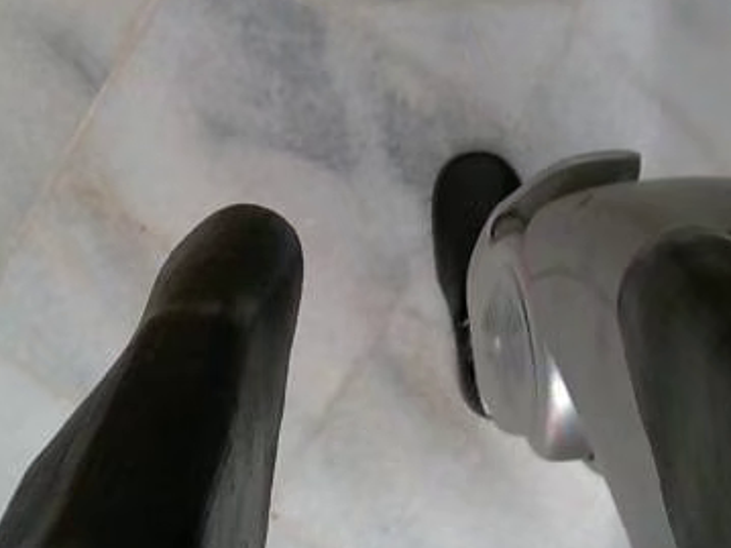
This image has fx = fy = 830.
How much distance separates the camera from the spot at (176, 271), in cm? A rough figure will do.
It's 9 cm away.

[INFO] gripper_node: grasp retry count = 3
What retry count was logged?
3 retries

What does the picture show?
A shiny silver-grey object with a dark, rounded part sits on a pale surface between two dark gripper fingers.

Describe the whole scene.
Two dark gripper fingers reach in from the bottom left and the right over a pale, marble-patterned surface with grey and tan veining. A glossy silver-grey object with a dark, rounded part lies beside the right finger, which overlaps it.

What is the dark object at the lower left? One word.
Finger

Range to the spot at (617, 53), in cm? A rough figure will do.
About 58 cm from the camera.

